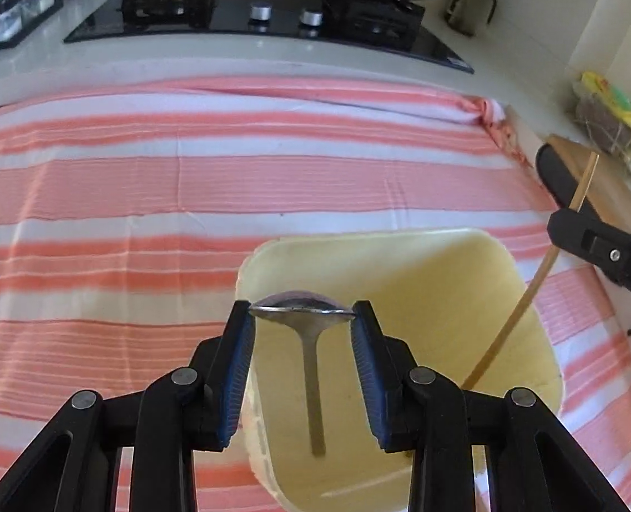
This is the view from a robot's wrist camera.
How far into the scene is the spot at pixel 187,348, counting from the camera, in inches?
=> Around 9.3 in.
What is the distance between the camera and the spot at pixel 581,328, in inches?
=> Around 12.8 in.
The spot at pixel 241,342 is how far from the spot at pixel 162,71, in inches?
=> Around 16.3 in.
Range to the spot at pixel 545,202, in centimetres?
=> Around 45.0 cm.
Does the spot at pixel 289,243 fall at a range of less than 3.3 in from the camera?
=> No.
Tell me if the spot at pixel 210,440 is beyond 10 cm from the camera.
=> No.
